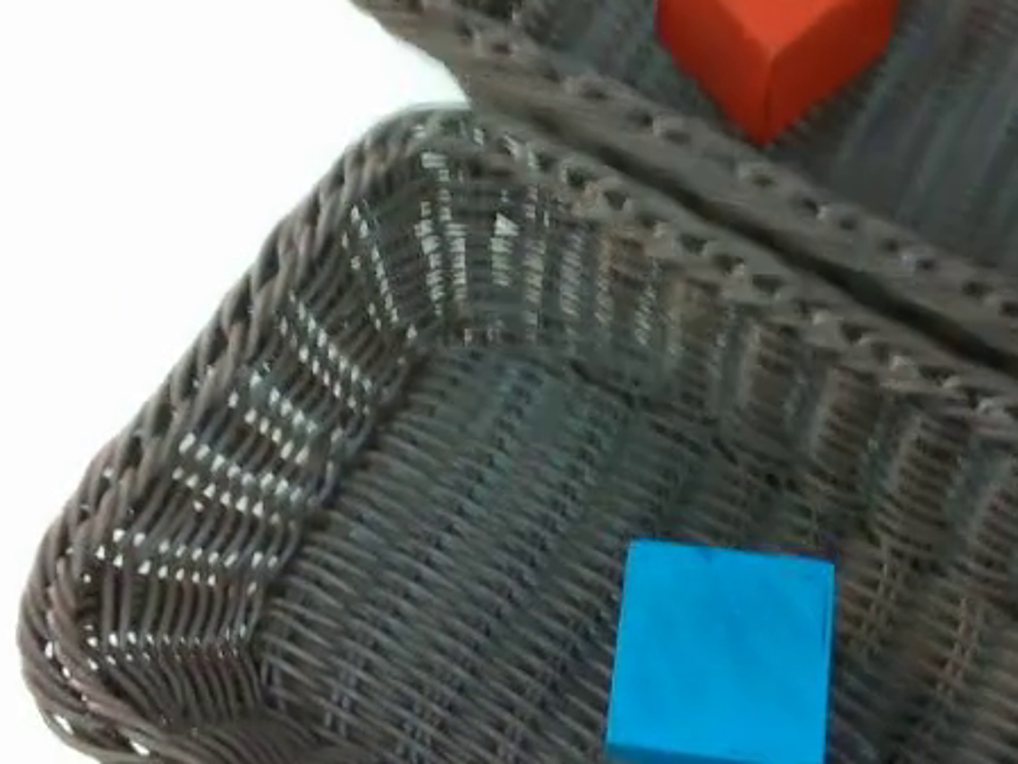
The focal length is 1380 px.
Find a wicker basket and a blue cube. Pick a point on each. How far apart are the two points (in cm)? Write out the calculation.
Wicker basket: at (323, 601), depth ~ 37.8 cm
Blue cube: at (724, 631), depth ~ 31.9 cm
Difference across the image ~ 10.1 cm
Depth difference = 37.8 - 31.9 = 5.9 cm
Distance = sqrt(difference across the image**2 + depth difference**2) = sqrt(10.1**2 + 5.9**2) = 11.7 cm
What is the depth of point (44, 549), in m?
0.334
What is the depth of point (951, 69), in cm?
42.1
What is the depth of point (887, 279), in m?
0.342
